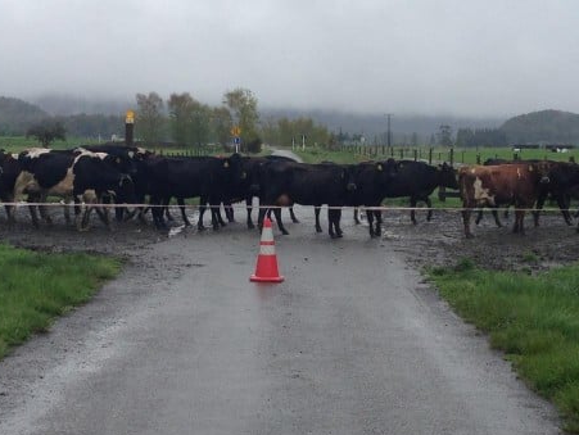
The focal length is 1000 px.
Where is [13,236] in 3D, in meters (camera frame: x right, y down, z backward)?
(-5.88, 0.41, -21.66)

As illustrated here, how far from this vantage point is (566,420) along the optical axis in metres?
7.57

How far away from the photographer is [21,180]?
24.7 meters

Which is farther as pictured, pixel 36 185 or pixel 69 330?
pixel 36 185

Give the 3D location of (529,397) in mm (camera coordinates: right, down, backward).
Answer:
(2011, 1506, -8340)

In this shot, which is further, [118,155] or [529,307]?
[118,155]

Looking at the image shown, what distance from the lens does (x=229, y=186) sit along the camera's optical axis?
25.1m

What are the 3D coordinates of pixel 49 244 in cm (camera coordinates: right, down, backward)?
(-480, 54, -2030)

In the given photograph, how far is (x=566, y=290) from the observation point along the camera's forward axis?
44.0 ft

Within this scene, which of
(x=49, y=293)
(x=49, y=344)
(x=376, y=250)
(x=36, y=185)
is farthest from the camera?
(x=36, y=185)

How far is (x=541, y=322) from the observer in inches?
425

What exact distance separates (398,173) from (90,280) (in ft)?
41.8

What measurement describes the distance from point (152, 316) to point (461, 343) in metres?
3.77

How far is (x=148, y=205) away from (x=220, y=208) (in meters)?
2.84

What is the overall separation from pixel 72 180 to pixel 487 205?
32.1 ft

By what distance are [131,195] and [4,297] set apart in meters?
12.3

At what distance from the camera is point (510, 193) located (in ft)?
76.9

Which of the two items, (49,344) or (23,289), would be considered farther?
(23,289)

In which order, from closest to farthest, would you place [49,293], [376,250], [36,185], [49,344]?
[49,344] → [49,293] → [376,250] → [36,185]

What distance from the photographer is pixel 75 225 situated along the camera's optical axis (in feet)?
78.9

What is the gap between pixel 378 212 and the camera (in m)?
22.8

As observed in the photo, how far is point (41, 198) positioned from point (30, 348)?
15.6m

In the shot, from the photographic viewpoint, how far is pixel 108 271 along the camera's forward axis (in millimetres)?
15807
